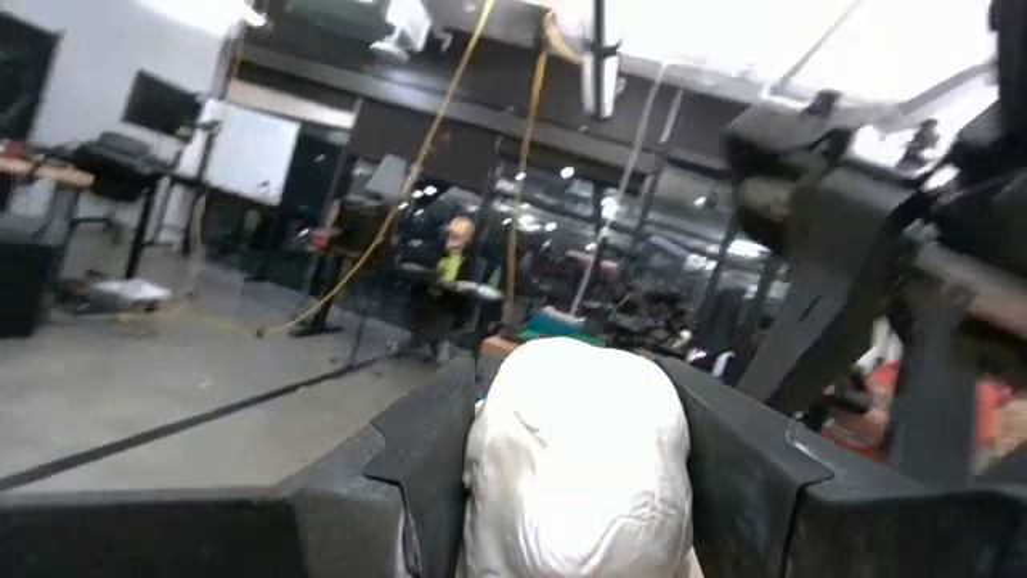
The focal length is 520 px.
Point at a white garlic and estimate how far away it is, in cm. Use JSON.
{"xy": [581, 466], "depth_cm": 7.3}
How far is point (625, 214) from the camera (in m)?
4.060
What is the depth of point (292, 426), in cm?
249.3
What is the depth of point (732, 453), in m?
0.073
